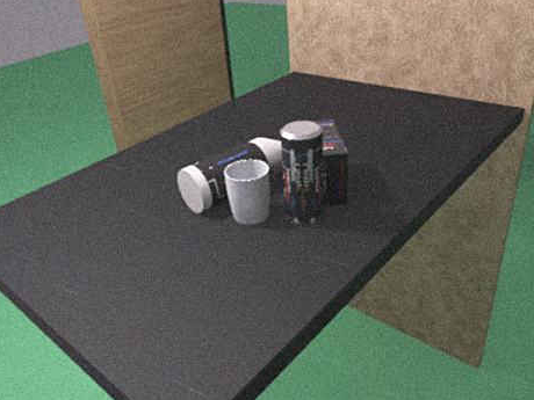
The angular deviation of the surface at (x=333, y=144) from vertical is 90 deg.
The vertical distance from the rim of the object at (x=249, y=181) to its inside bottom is 0.067 m.
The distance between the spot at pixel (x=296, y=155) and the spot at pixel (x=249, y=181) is 0.073 m.
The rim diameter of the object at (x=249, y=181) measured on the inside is 0.058 m.
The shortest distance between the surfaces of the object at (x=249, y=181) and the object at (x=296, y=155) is 0.020 m.
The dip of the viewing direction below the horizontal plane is 31 deg.
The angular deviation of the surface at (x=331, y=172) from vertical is 0 deg.
